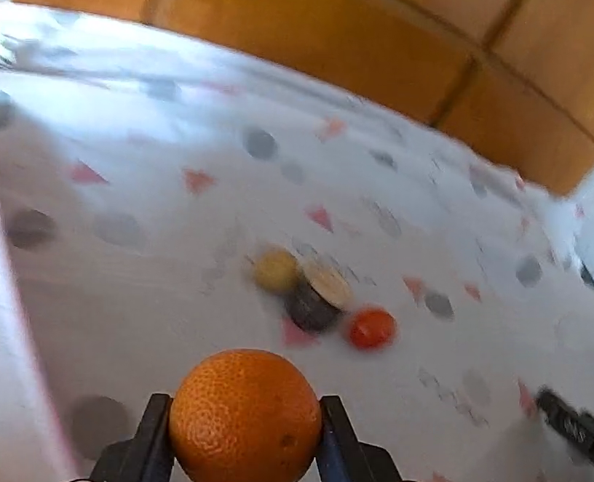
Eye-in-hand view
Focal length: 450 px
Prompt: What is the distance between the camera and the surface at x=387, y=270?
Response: Approximately 0.357 m.

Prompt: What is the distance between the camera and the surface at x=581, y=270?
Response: Approximately 0.627 m.

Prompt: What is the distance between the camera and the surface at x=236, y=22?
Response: Approximately 0.445 m.

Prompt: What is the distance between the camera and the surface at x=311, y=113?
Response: Approximately 0.408 m.

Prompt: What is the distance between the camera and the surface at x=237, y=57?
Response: Approximately 0.457 m.

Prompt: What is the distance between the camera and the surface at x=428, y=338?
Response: Approximately 0.321 m.

